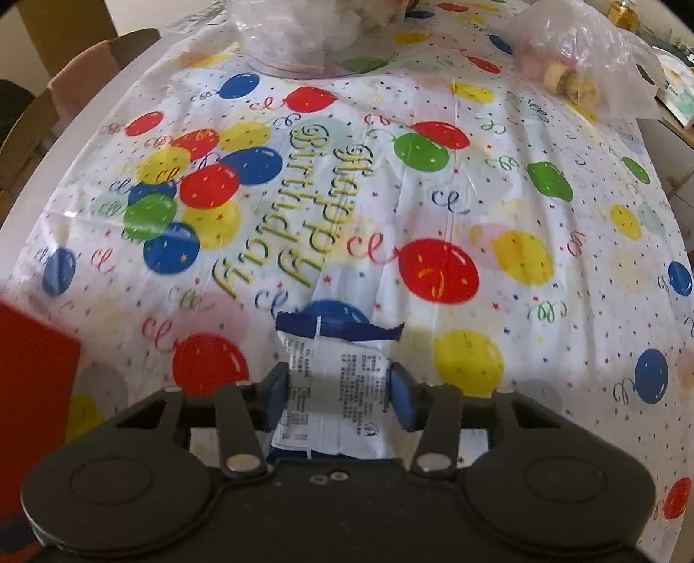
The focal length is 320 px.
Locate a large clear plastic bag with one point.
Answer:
[312,34]

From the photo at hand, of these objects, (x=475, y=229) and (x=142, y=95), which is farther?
(x=142, y=95)

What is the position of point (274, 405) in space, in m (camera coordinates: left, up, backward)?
(0.022, -0.038, -0.105)

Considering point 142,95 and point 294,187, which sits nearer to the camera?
point 294,187

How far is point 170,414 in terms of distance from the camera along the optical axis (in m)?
0.07

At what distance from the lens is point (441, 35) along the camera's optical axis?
0.30 m

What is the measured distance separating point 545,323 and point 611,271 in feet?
0.29

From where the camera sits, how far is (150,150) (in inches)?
9.13

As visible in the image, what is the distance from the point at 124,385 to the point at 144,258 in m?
0.09

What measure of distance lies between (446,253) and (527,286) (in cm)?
5.6

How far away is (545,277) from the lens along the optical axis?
0.18 metres

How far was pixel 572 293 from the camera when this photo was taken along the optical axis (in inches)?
6.76

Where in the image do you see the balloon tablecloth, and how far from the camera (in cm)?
(433, 195), 20.0 cm

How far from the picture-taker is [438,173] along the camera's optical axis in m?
0.21

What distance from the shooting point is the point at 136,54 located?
0.41m

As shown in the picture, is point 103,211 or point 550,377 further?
point 103,211

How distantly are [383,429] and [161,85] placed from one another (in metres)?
0.40

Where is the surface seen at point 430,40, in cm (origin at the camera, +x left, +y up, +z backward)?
(-10.9, 31.0, -29.2)

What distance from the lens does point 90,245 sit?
0.644 ft
